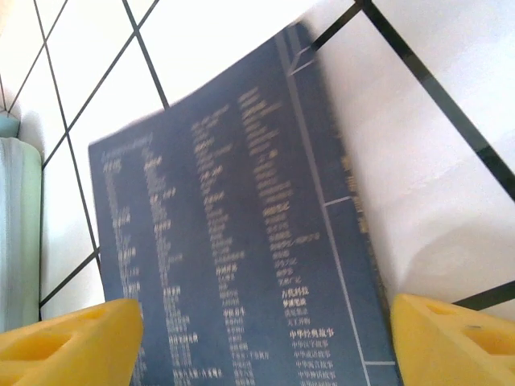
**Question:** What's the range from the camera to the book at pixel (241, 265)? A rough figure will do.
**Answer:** It's roughly 0.12 meters from the lens.

